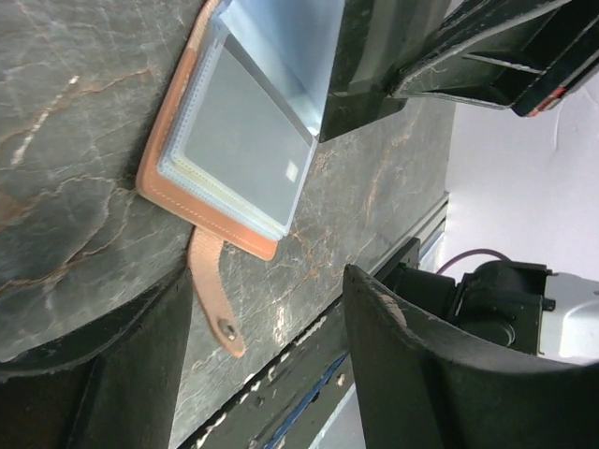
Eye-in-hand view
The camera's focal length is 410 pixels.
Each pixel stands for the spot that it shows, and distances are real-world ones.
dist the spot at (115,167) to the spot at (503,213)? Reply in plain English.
Straight-line distance, the spot at (115,167) to the spot at (503,213): 661 millimeters.
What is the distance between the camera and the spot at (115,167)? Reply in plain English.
The z-distance from the camera to the spot at (115,167) is 135 millimeters.
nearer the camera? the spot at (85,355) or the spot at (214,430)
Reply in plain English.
The nearer to the camera, of the spot at (85,355) and the spot at (214,430), is the spot at (85,355).
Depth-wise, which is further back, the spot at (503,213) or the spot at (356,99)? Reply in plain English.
As for the spot at (503,213) and the spot at (356,99), the farther away is the spot at (503,213).
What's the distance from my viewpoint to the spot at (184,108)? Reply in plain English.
The distance between the lens and the spot at (184,108) is 144 millimeters.
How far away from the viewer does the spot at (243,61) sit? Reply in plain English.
The distance between the lens and the spot at (243,61) is 167 millimeters.
